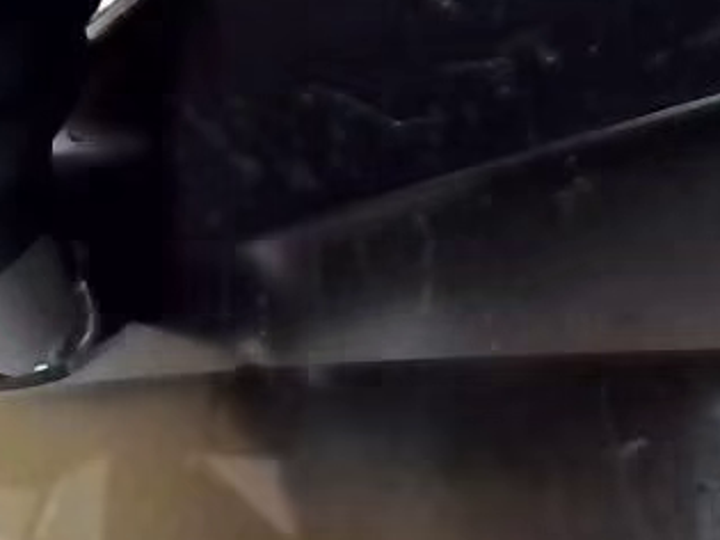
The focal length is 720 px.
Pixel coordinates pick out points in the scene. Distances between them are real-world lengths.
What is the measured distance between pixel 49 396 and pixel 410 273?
71 millimetres

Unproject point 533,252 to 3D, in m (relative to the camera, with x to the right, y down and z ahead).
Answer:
(0.018, -0.002, 0.078)

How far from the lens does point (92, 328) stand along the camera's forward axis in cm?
11.0

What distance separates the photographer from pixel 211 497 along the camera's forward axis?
0.090 metres

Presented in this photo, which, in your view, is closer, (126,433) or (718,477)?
(718,477)

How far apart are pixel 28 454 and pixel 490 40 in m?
0.096

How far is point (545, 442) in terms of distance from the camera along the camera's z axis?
0.229 feet

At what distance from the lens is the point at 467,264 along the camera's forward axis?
82 mm

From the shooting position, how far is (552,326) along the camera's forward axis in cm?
7.4

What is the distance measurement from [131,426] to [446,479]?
0.051 metres

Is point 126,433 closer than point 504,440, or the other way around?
point 504,440

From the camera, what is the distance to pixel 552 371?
0.072 metres

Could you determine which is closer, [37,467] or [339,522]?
[339,522]

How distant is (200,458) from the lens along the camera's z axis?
0.093 meters

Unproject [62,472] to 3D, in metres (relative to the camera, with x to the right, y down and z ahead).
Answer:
(-0.046, 0.031, 0.109)

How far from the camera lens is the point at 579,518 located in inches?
2.58

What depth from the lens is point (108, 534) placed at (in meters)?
0.098

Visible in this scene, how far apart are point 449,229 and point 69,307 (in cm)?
5.7

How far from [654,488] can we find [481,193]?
1.37 inches

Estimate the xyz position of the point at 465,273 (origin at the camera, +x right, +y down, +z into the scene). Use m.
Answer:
(0.011, 0.000, 0.082)
